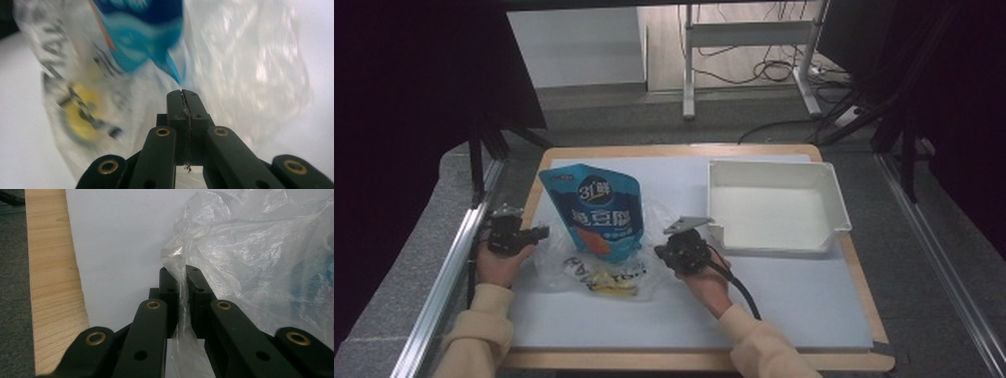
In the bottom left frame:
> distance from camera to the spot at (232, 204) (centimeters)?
17.6
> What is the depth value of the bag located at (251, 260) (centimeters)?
16.0
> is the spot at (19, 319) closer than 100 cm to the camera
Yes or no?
Yes
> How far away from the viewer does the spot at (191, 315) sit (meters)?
0.087
